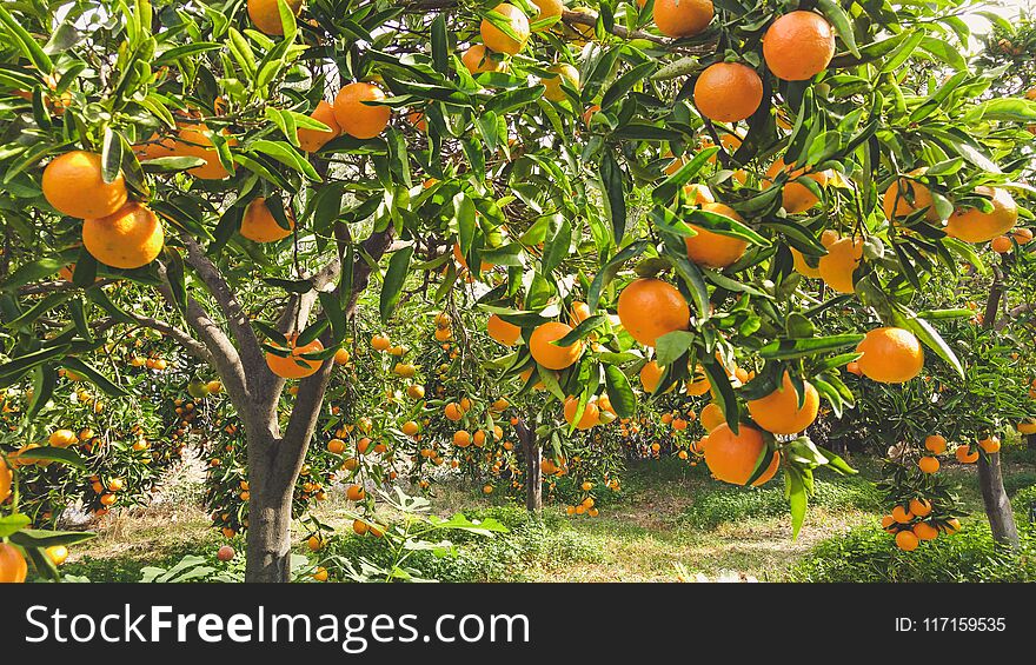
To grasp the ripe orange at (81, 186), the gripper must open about 7.5 centimeters.
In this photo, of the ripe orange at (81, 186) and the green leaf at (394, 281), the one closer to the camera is the ripe orange.
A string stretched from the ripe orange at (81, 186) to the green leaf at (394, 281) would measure 29.3 centimeters.
